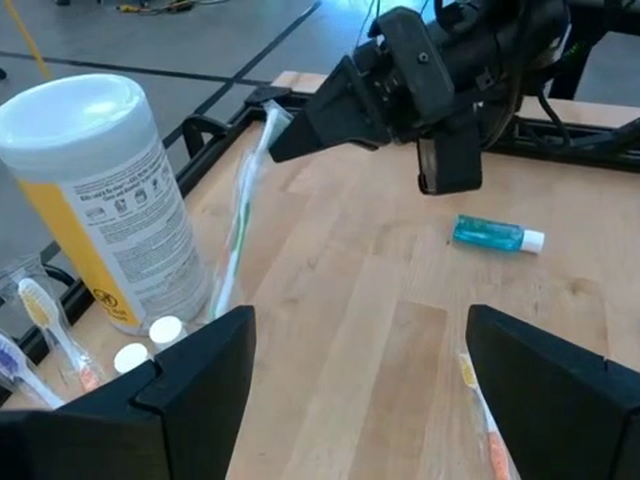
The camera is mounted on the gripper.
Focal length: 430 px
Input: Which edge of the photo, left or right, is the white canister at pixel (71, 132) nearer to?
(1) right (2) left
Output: (2)
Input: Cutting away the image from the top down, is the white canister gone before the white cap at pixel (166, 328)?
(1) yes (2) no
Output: (1)
